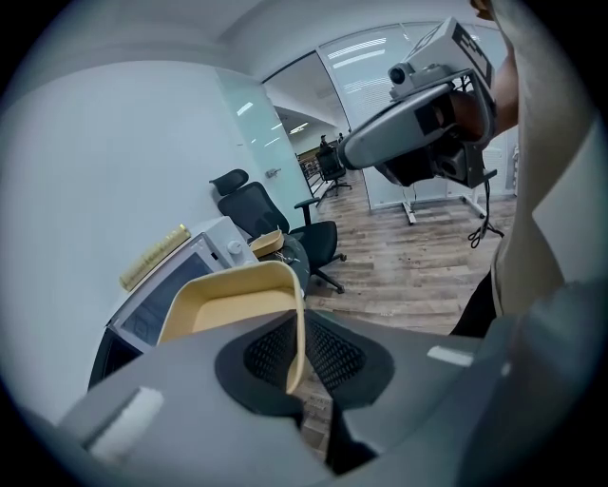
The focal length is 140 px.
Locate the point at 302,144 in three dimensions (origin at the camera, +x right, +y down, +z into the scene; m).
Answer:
(0.007, -3.078, 4.025)

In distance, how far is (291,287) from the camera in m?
0.149

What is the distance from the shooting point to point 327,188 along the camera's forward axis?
11.367 feet

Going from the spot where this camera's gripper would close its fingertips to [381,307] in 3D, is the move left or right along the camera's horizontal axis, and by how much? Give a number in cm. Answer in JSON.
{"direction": "right", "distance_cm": 54.8}

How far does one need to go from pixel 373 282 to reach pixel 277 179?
4.924 ft

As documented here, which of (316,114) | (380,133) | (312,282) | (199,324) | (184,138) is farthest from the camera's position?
(316,114)

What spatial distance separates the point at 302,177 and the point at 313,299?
1.780 meters

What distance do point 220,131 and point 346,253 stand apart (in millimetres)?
1709

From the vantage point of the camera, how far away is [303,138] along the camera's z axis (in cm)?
399.8

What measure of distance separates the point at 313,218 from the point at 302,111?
302.5 centimetres

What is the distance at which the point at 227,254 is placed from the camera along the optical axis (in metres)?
0.363

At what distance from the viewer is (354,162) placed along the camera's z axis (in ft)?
0.306

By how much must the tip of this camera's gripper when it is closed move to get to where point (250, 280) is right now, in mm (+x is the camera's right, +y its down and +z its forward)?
(-65, -11, 39)

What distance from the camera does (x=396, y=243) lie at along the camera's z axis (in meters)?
1.289

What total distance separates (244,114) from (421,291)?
234.5 centimetres

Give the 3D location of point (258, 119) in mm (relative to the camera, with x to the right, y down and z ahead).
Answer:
(-527, -1482, 1389)

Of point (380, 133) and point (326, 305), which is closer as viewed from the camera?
point (380, 133)

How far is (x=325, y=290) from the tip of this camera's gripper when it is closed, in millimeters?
1178

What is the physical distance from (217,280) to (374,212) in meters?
2.138

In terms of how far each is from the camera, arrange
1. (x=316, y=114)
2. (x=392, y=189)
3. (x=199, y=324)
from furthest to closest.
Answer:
(x=316, y=114), (x=392, y=189), (x=199, y=324)

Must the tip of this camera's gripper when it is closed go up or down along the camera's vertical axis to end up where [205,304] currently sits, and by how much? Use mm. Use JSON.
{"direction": "down", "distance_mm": 29}

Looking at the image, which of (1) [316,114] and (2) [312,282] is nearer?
(2) [312,282]

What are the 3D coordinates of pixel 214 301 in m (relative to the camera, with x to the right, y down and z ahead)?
(-0.113, 0.076, 0.159)

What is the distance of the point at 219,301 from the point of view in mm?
158

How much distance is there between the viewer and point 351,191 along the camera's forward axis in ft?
9.445

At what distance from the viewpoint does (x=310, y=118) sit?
3.497 metres
